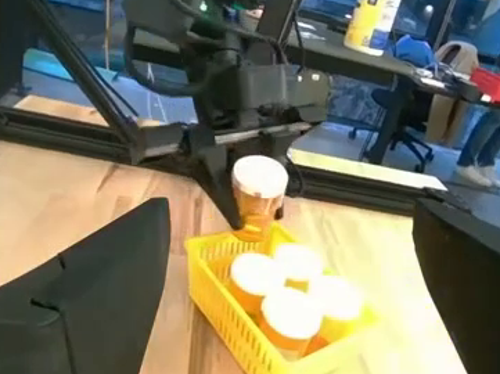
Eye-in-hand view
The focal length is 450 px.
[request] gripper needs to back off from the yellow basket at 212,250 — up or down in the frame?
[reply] Up
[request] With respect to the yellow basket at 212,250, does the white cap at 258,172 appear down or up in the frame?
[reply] Up
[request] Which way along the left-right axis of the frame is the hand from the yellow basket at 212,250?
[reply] Right
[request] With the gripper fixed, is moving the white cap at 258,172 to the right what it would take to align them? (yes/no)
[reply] Yes
